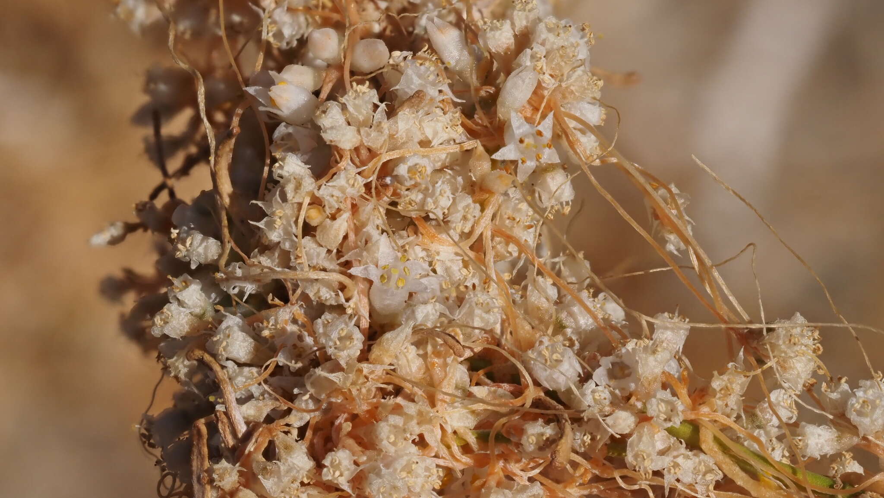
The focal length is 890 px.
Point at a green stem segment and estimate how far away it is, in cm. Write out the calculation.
Pixel: (740, 457)
Opposite edges: (611, 441), (834, 480)
Size in the image = √((834 - 611)² + (480 - 441)²) = 226 px
Physical size ≈ 1.7 cm
Distance from the camera = focal length · physical size / size in the image = 890 · 1.7 / 226 = 6.7 cm
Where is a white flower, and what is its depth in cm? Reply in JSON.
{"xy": [393, 278], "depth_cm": 6.7}
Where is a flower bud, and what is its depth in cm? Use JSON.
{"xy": [449, 46], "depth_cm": 7.3}
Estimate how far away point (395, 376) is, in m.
0.067
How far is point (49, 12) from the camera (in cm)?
8.8
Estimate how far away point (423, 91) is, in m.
0.070
